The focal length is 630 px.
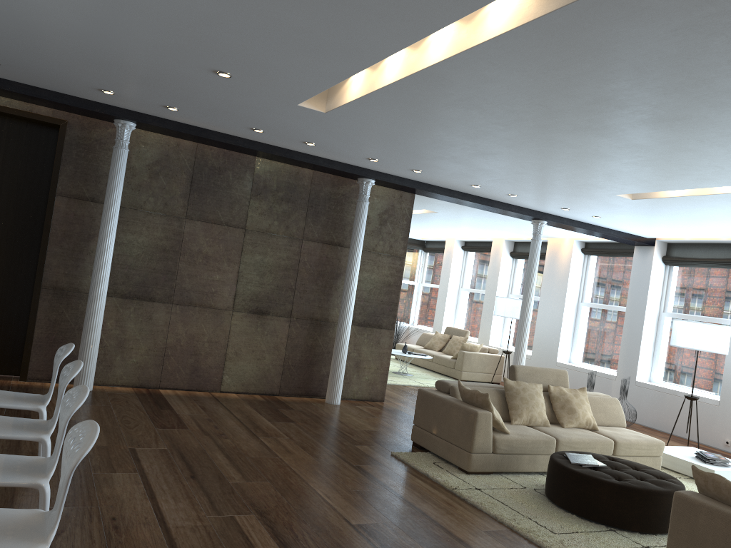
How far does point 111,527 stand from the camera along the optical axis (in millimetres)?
3509

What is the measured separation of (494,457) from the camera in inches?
225

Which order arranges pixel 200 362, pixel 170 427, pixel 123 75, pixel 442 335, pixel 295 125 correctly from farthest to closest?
pixel 442 335 > pixel 200 362 > pixel 295 125 > pixel 170 427 > pixel 123 75

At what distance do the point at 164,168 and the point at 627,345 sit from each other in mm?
7824

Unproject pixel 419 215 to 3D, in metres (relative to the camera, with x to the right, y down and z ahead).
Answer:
(1.00, -1.09, 11.75)

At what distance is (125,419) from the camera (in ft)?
19.0

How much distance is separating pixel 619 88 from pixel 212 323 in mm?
5274

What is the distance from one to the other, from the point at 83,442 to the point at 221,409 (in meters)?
4.51

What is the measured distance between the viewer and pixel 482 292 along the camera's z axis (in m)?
14.7

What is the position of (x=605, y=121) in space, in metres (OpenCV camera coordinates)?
(1.76, -1.12, 4.66)

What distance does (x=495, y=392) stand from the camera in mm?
6492

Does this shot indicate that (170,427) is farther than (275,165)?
No

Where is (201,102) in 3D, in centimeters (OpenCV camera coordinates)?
(-152, -159, 587)

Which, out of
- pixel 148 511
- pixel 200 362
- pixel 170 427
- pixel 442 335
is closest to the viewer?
pixel 148 511

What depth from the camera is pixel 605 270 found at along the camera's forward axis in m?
11.7

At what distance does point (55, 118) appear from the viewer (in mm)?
6705

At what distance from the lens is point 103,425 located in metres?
5.49

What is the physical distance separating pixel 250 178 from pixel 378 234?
1.88 meters

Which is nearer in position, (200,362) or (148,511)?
(148,511)

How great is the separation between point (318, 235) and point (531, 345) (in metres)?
6.66

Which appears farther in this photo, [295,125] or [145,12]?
[295,125]

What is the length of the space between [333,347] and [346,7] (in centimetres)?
548

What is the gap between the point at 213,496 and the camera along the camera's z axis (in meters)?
4.20
